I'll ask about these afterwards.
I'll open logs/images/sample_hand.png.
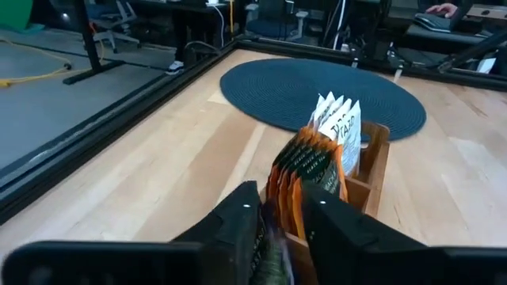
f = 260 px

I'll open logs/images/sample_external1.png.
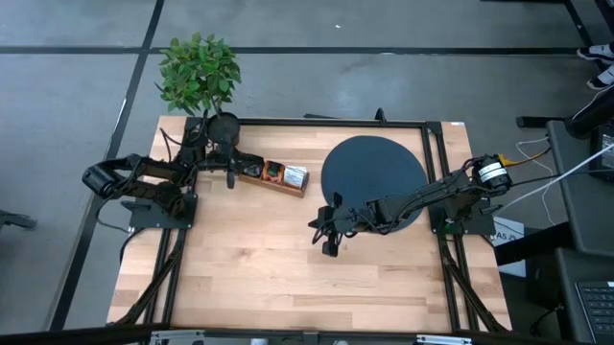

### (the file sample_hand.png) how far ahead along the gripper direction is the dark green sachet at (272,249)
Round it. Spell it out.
one centimetre

